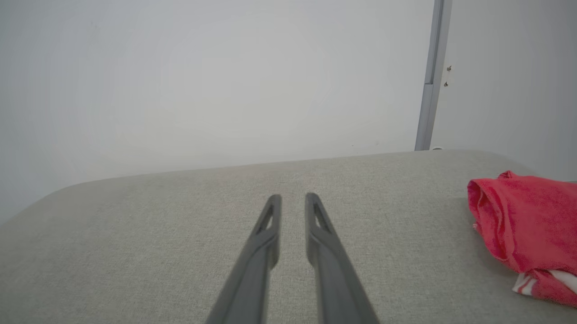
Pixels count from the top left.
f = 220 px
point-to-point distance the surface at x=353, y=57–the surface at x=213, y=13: 333mm
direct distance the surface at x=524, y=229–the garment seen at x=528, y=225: 6mm
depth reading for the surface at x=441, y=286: 203mm
